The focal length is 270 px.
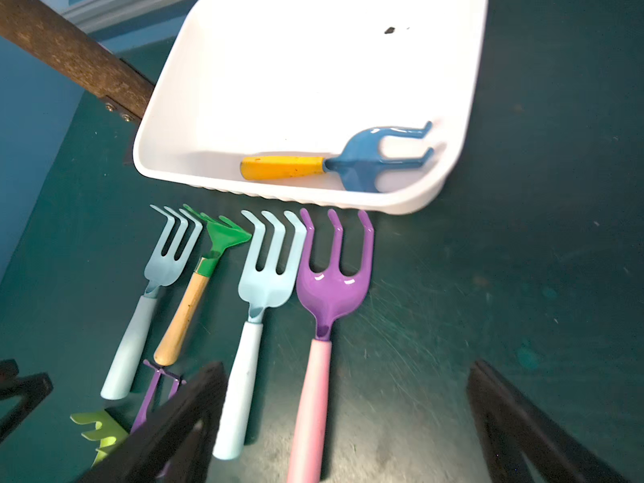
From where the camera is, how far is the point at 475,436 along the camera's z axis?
0.613 feet

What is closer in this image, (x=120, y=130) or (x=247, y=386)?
(x=247, y=386)

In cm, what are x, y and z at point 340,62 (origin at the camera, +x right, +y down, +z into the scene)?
(2.3, -20.2, 32.0)

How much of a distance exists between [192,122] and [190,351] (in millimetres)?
269

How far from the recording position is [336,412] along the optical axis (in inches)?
9.03

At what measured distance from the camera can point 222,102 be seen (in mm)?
387

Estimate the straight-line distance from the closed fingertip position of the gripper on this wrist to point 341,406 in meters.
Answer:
0.15

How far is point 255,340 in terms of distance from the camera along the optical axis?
0.874 feet

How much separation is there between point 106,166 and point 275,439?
1.633 ft

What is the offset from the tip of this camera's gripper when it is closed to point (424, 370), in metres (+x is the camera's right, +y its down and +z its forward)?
(0.074, 0.046, 0.114)

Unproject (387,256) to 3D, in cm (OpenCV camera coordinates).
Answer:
(6.0, 1.2, 24.4)

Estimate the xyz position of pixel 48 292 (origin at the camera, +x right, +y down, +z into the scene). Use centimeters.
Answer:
(-42.8, 7.4, 45.7)

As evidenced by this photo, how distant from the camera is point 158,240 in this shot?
0.38 m

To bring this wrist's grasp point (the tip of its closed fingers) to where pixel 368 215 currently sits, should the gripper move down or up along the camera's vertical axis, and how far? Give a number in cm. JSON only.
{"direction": "up", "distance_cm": 7.2}

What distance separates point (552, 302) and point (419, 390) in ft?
0.37

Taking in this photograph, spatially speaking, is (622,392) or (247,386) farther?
(247,386)

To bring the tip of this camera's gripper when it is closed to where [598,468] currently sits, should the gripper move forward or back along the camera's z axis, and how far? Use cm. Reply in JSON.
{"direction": "back", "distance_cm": 4.5}

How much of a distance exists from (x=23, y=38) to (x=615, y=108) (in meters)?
0.56

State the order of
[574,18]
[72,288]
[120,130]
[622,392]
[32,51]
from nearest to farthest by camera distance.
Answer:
[622,392] → [574,18] → [32,51] → [72,288] → [120,130]

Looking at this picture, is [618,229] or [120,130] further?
[120,130]

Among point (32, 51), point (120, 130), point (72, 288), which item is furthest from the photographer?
point (120, 130)

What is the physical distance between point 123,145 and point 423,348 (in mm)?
553

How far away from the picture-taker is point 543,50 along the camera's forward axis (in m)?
0.23

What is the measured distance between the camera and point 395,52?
0.29m

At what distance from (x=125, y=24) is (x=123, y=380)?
560 mm

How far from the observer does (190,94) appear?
366mm

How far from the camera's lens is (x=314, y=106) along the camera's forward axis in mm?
321
